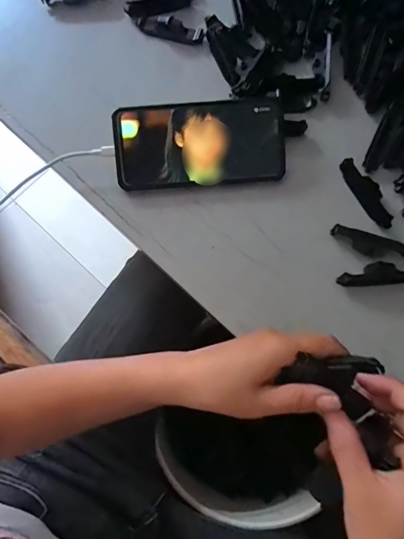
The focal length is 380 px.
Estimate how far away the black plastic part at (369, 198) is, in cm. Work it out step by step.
Edges: (344, 159), (391, 226)
Actual size across the line of sight: about 8.3 cm
Size in the image = sqrt((391 - 344)^2 + (226 - 159)^2) = 82 px
Depth = focal length * actual size / size in the image = 380 * 8.3 / 82 = 38.5 cm
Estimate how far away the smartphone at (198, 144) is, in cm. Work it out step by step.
Edges: (115, 150), (285, 138)
Actual size across the line of sight: about 17.1 cm
Size in the image = sqrt((285 - 115)^2 + (150 - 138)^2) = 170 px
Depth = focal length * actual size / size in the image = 380 * 17.1 / 170 = 38.2 cm
